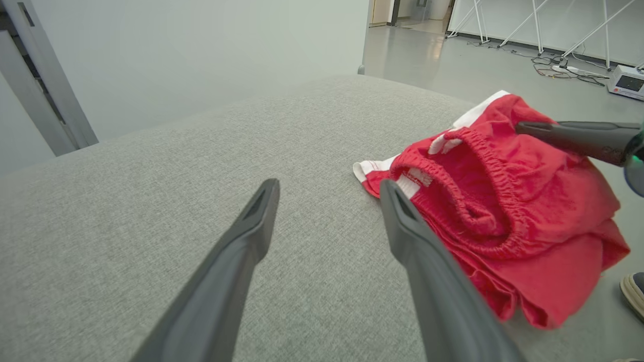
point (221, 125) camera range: 30.5 cm.
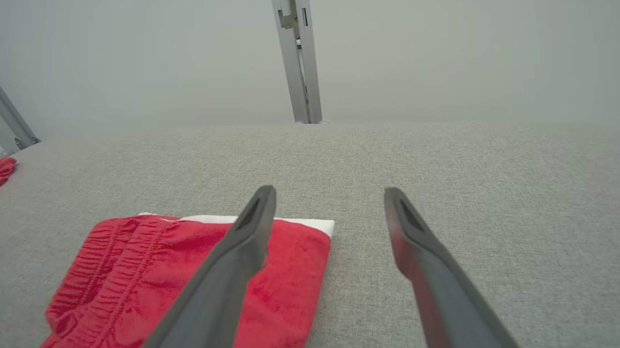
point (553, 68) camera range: 53.9 cm.
